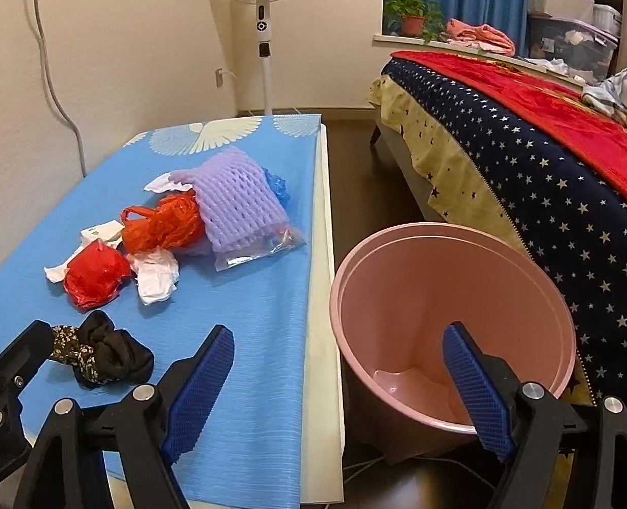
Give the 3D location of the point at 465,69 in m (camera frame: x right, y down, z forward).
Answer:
(0.359, -0.451, 0.596)

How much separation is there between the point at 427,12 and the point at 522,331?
194.6 cm

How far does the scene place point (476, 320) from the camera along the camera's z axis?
376mm

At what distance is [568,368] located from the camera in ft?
0.636

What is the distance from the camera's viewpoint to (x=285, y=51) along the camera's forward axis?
1.368 m

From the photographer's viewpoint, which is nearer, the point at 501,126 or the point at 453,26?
the point at 501,126

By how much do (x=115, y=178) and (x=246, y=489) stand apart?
0.539m

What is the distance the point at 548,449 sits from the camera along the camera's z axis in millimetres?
43

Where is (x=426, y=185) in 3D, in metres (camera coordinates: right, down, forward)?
(0.251, -0.155, 0.655)

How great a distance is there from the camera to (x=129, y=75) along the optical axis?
22.83 inches

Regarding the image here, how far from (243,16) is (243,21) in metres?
0.033

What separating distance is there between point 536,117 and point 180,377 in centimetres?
46.6

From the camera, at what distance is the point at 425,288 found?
39.3cm

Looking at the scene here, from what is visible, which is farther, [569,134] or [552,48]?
[552,48]

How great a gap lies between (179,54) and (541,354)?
3.882ft

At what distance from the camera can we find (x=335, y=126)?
1606mm

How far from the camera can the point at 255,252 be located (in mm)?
291

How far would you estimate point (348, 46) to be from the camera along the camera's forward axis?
1.358m

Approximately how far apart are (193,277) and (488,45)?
189.8 cm

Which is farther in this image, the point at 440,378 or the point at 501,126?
the point at 440,378

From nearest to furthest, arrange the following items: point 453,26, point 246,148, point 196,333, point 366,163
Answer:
point 196,333 < point 246,148 < point 366,163 < point 453,26

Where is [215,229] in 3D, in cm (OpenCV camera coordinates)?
(-8.7, -2.2, 26.9)

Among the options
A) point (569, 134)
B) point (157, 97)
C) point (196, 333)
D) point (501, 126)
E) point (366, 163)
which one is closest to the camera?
point (196, 333)
